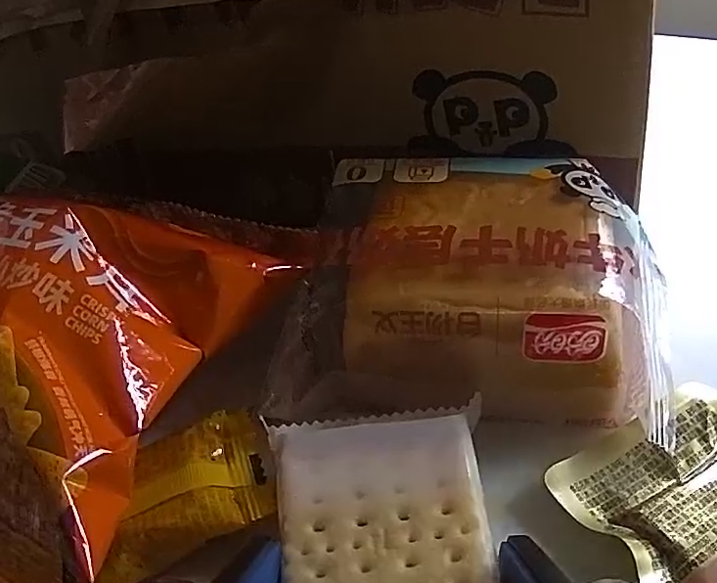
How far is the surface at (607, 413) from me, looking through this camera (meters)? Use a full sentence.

From the lens, the surface at (607, 413) is about 0.182 meters away.

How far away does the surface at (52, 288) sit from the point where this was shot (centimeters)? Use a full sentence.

In this image, the depth of the surface at (52, 288) is roughly 17.7 centimeters.

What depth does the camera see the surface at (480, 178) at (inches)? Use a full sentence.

Seen from the camera, the surface at (480, 178) lies at a depth of 8.5 inches.

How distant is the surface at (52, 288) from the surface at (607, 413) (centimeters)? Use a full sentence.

The vector from the surface at (607, 413) to the surface at (52, 288) has a length of 14.8 centimeters.

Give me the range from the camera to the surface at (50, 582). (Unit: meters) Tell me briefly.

The surface at (50, 582) is at a depth of 0.146 meters.

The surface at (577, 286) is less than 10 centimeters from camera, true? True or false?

False.

